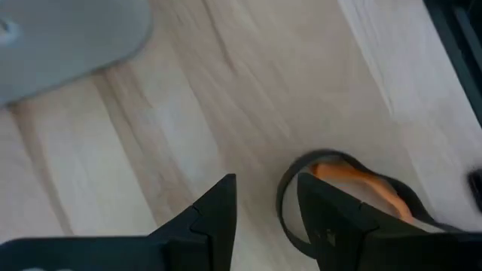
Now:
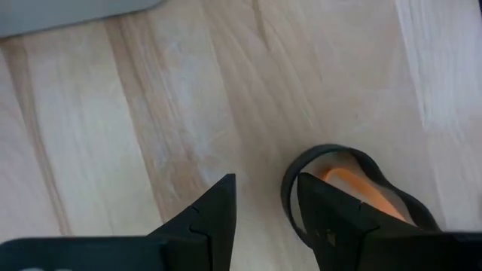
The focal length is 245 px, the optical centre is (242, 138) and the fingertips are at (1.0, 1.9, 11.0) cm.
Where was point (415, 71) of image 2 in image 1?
[374, 70]
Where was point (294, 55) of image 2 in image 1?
[260, 74]
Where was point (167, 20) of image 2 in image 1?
[144, 65]
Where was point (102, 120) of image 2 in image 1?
[100, 160]
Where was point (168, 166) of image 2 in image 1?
[163, 192]
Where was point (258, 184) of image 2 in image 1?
[248, 198]
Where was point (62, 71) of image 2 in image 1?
[63, 122]
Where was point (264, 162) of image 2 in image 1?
[250, 176]
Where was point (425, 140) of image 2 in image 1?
[396, 130]
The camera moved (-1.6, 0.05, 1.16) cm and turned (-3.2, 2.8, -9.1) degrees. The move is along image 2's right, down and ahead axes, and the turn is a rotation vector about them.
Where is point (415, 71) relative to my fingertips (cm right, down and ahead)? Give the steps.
Same point in image 1: (374, 70)
Lens distortion: small
With the camera's turn undone = (374, 70) rotated by (3.2, -2.8, 9.1) degrees = (371, 78)
Parallax in x = 371 − 415 = -44 px
Pixels from centre = 371 − 242 = 129 px
Depth = (focal length × move right − pixels from centre × move ahead) / parallax = (245 × (-1.6) − 129 × 1.16) / (-44) = (-392 − 149.64) / (-44) = -541.64 / (-44) = 12.3 cm
Right of the camera = (x − centre x) × depth / focal length = (415 − 242) × 12.3 / 245 = 8.7 cm
Down from the camera = (y − centre y) × depth / focal length = (71 − 138) × 12.3 / 245 = -3.4 cm
From the fingertips = (right, down, depth) − fingertips = (8.7, -3.4, 12.3) − (1.0, 1.9, 11.0) = (7.7, -5.3, 1.3) cm
Is that point where the fingertips would close? no
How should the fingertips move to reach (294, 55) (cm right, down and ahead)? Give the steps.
Same point in image 1: (260, 74)
Lens distortion: small
With the camera's turn undone = (260, 74) rotated by (3.2, -2.8, 9.1) degrees = (259, 62)
Parallax in x = 259 − 294 = -35 px
Pixels from centre = 259 − 242 = 17 px
Depth = (focal length × move right − pixels from centre × move ahead) / parallax = (245 × (-1.6) − 17 × 1.16) / (-35) = (-392 − 19.72) / (-35) = -411.72 / (-35) = 11.8 cm
Right of the camera = (x − centre x) × depth / focal length = (294 − 242) × 11.8 / 245 = 2.5 cm
Down from the camera = (y − centre y) × depth / focal length = (55 − 138) × 11.8 / 245 = -4.0 cm
From the fingertips = (right, down, depth) − fingertips = (2.5, -4.0, 11.8) − (1.0, 1.9, 11.0) = (1.5, -5.9, 0.8) cm
Is that point where the fingertips would close? no
